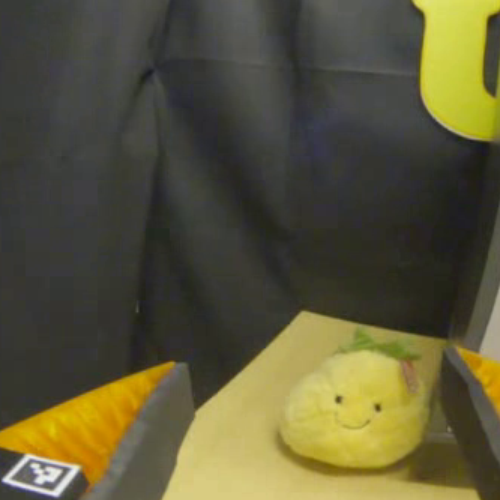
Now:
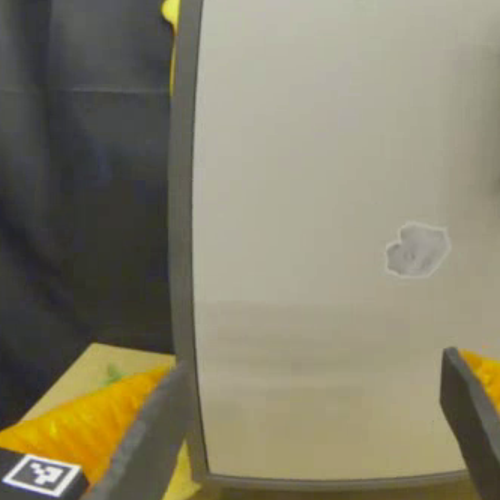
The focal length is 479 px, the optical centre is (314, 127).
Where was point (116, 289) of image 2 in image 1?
[342, 259]
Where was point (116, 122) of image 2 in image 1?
[368, 101]
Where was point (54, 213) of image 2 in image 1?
[295, 184]
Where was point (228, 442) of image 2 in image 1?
hidden
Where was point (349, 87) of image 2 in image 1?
out of view
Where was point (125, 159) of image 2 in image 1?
[373, 136]
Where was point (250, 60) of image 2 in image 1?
out of view
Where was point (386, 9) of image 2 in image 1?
out of view
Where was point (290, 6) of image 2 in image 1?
out of view
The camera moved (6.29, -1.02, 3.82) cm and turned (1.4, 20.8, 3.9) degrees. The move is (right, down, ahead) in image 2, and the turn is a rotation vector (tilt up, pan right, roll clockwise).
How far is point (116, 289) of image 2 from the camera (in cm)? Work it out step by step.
In image 1: (342, 259)
Lens distortion: too large to triangulate
Depth ≈ 42.1 cm
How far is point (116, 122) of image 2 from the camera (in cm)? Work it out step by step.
In image 1: (368, 101)
Lens distortion: too large to triangulate
Depth ≈ 40.5 cm
